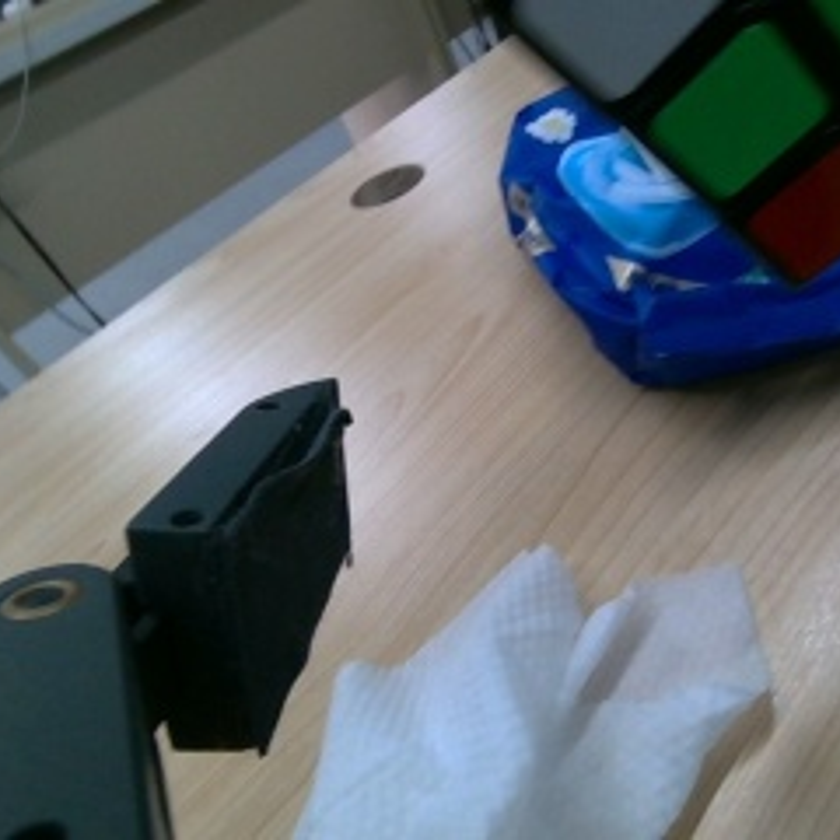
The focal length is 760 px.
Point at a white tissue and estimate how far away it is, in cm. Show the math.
Pixel: (540, 729)
Edges: (337, 693), (757, 693)
Apparent span = 757 - 337 = 420 px
Real span ≈ 10.8 cm
Depth = focal length * real span / apparent span = 760 * 10.8 / 420 = 19.5 cm
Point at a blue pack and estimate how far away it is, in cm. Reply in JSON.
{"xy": [694, 313], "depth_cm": 22.2}
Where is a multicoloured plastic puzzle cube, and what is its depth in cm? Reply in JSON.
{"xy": [785, 96], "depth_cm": 8.4}
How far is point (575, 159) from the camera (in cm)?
32.1
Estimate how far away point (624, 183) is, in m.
0.276
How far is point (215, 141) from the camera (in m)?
1.525
